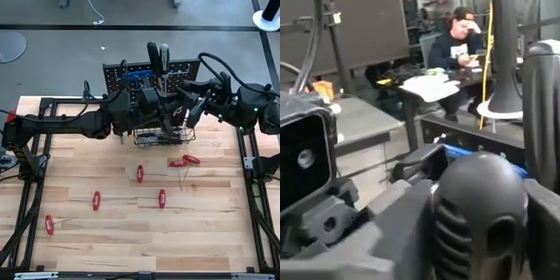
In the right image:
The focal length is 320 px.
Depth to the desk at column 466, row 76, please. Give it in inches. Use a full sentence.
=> The desk at column 466, row 76 has a depth from the camera of 98.4in.
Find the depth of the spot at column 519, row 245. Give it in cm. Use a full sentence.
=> The distance between the lens and the spot at column 519, row 245 is 8.5cm.
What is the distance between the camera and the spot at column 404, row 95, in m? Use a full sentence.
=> The spot at column 404, row 95 appears at a camera distance of 2.414m.
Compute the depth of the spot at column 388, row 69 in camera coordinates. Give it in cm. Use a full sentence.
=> The z-distance from the camera to the spot at column 388, row 69 is 359.8cm.
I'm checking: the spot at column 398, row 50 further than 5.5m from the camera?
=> No.
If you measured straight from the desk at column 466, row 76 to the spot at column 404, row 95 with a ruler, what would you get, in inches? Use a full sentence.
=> Taking depth into account, the desk at column 466, row 76 and the spot at column 404, row 95 are 20.1in apart.
